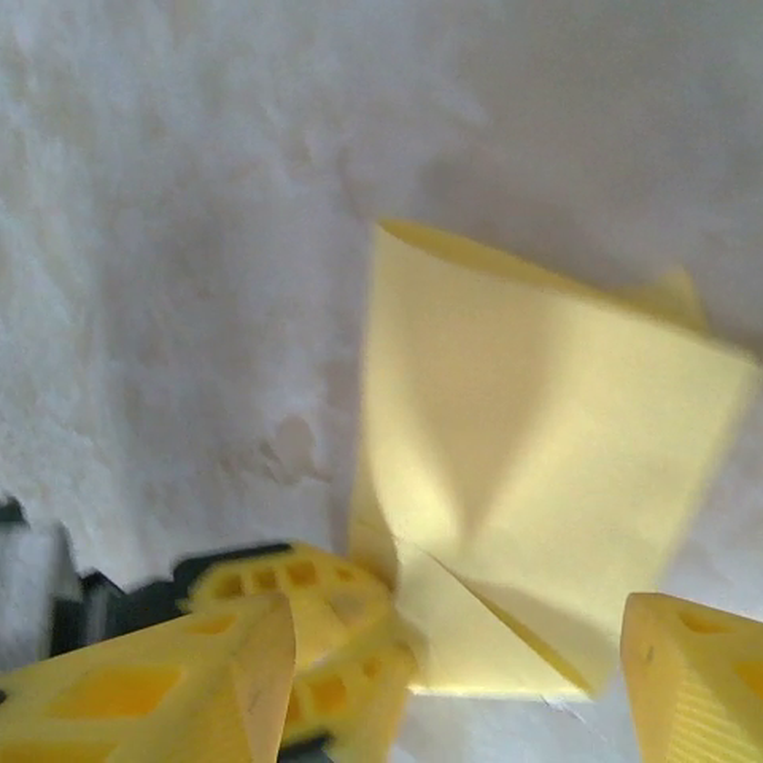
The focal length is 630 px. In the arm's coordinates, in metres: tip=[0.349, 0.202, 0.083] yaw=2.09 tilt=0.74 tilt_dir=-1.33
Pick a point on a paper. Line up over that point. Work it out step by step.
Paper: pixel (552, 417)
Where the gripper would land: (657, 479)
Offset right in the picture ≈ -0.028 m
Offset up in the picture ≈ 0.010 m
Picture right, in the arm's axes = (cos(yaw), sin(yaw)) = (cos(2.09), sin(2.09)) = (-0.496, 0.868)
Picture up, in the arm's axes = (-sin(yaw), cos(yaw)) = (-0.868, -0.496)
Move = offset right * picture right + offset up * picture up = -0.028 * (-0.496, 0.868) + 0.010 * (-0.868, -0.496) = (0.005, -0.029) m
Goal = tip + move = (0.349, 0.202) + (0.005, -0.029) = (0.354, 0.173) m
Length of the move = sqrt(0.005^2 + (-0.029)^2) = 0.029 m
Lined up before moving (within 0.02 m)? 0.029 >= 0.02, so no
